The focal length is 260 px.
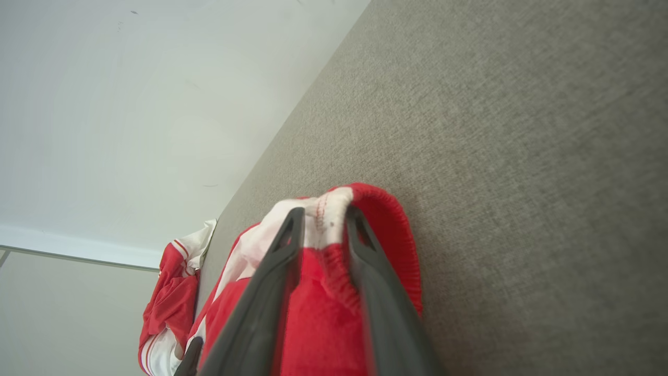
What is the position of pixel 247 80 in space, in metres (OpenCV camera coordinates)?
(-0.159, -0.233, 0.466)

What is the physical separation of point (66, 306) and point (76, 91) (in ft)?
2.503

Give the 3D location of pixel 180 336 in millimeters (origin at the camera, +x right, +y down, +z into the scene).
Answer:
(-245, 203, 401)

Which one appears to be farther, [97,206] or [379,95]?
[97,206]

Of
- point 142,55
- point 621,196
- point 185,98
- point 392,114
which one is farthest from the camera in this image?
point 185,98

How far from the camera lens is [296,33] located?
0.403 meters

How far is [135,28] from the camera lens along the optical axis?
0.386 metres

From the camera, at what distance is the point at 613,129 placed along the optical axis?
0.069m

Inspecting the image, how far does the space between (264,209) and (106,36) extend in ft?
1.373

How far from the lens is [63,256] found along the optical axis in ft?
2.885

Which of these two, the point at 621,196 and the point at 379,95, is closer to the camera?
the point at 621,196

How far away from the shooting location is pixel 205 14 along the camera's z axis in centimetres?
37.5

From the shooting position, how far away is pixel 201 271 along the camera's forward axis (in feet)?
1.667

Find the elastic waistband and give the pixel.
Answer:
(389, 224)

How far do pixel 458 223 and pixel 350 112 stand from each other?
11.6 cm

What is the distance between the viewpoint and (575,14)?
0.082m

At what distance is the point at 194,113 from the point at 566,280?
0.607 meters

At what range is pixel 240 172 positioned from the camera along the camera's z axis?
0.678 metres
